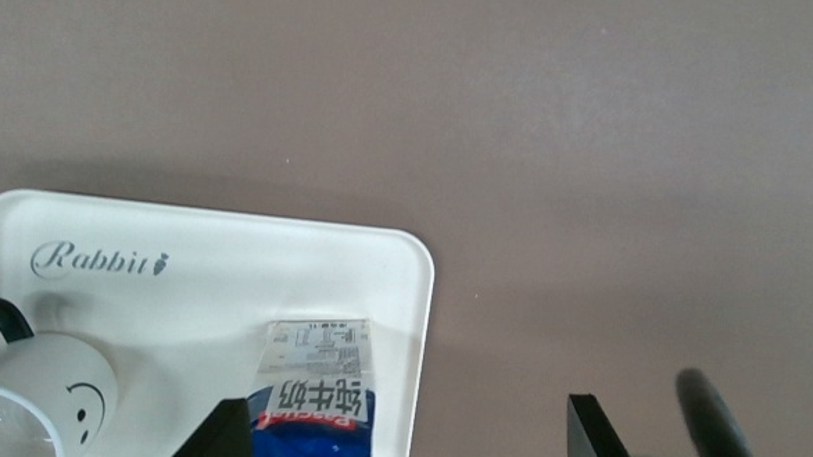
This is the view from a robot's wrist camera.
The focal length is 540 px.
Question: How would the gripper need to translate, in its own coordinates, for its tips to touch the milk at x=314, y=431? No need to be exact.
Answer: Left by 2 in, down by 2 in, forward by 3 in

Question: Side offset from my fingertips to the cup at x=46, y=407? No need to be exact.
Answer: Left by 8 in

Question: Should the hand be moved left or right to match up with the tray at x=276, y=264?
Answer: Left

Question: What is the projected distance from the fingertips to the tray at x=276, y=264 along the approach direction? No need to be exact.
Answer: ~9 in

Question: how far forward must the claw go to be level with the cup at x=46, y=407
No need to be exact.
Answer: ~5 in

